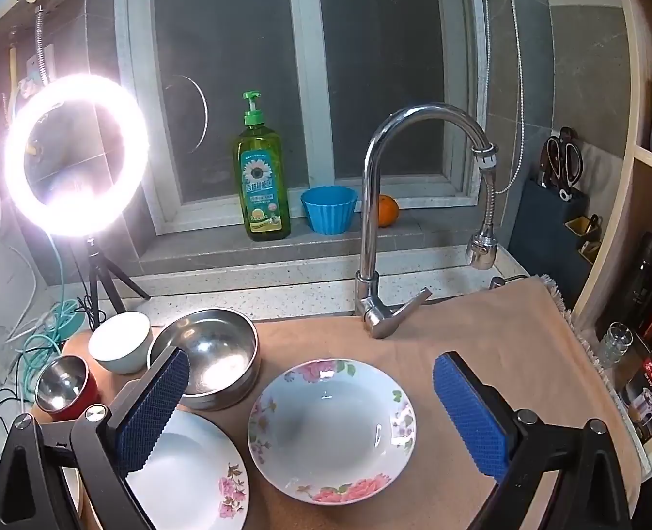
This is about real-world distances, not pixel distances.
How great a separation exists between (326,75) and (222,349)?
1.714 ft

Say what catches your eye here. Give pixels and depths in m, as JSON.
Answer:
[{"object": "small flowered deep plate", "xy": [332, 428], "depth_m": 0.295}, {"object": "faucet", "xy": [369, 230], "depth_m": 0.385}, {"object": "green soap bottle", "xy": [261, 178], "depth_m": 0.492}, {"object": "pink-flowered plate", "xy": [196, 483], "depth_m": 0.227}]

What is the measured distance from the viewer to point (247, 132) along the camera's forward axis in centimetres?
46.3

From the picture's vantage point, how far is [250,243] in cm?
56.4

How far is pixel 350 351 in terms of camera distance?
1.289 ft

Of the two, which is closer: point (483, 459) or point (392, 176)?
point (483, 459)

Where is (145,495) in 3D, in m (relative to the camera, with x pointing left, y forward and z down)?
(0.192, 0.205, 0.252)

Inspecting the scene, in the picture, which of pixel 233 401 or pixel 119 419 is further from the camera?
pixel 233 401

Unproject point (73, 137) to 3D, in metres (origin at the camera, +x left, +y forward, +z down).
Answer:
(0.461, 0.363, -0.238)

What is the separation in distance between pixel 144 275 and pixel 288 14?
0.616m

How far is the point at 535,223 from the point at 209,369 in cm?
63.4

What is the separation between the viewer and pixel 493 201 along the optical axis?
37.4 centimetres

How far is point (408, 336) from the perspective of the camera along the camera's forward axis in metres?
0.406

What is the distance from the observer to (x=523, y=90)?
0.411 meters

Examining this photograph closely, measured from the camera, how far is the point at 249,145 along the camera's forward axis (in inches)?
18.18

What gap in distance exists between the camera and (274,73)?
0.499 metres

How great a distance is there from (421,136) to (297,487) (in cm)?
69.3

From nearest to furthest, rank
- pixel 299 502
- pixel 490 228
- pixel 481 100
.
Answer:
1. pixel 299 502
2. pixel 490 228
3. pixel 481 100
